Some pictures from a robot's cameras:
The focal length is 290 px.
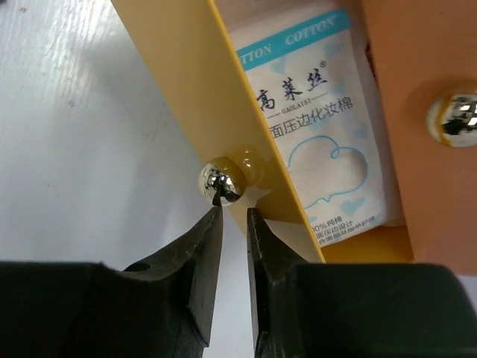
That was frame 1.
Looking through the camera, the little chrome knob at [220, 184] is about 5.2 inches away.
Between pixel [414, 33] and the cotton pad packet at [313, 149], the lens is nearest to pixel [414, 33].
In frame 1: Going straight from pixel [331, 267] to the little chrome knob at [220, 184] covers 4.0 inches.
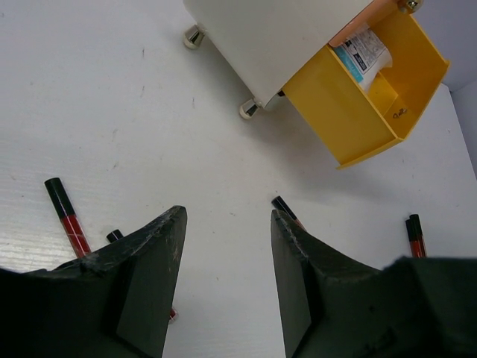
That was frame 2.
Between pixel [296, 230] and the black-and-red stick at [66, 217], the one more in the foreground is pixel [296, 230].
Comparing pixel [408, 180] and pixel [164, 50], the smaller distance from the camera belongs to pixel [164, 50].
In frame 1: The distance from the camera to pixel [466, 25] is 3.5 inches.
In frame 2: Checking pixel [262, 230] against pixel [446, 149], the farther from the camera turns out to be pixel [446, 149].
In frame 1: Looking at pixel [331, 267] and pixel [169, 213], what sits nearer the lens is pixel [331, 267].
